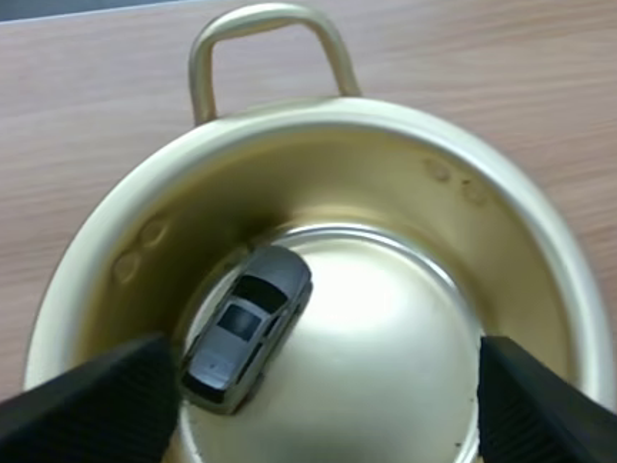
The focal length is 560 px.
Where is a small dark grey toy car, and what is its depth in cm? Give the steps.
Location: (256, 315)
Edges: (200, 405), (296, 253)
Apparent size = sqrt((296 - 200)^2 + (405 - 253)^2) = 180 px
Actual size ≈ 6.8 cm
Depth = focal length * actual size / apparent size = 560 * 6.8 / 180 = 21.2 cm
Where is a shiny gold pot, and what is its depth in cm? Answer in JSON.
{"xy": [433, 247], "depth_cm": 23.4}
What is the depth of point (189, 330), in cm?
21.6
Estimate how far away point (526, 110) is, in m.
0.278
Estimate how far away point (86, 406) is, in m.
0.084
